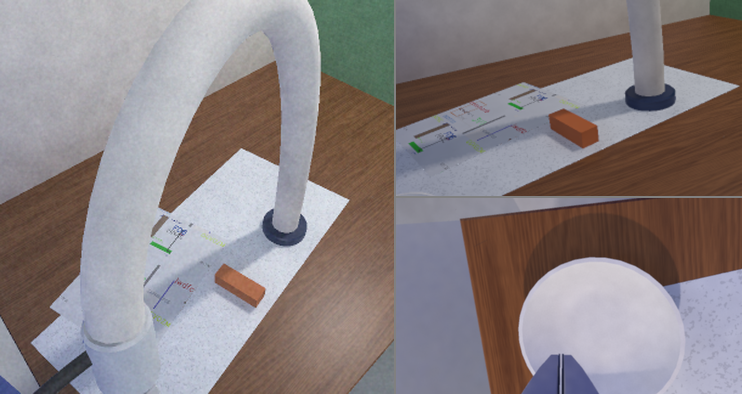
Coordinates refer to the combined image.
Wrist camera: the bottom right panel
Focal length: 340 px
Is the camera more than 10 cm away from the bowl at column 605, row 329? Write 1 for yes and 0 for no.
1
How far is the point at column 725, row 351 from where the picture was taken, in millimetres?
Estimated at 254 mm.
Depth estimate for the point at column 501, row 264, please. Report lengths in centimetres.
The camera is 28.2 cm from the point at column 501, row 264.
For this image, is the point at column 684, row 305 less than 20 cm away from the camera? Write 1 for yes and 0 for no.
0
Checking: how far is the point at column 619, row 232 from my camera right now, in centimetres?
Approximately 25.2 cm.
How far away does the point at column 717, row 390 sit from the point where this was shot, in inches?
10.4 in, roughly.
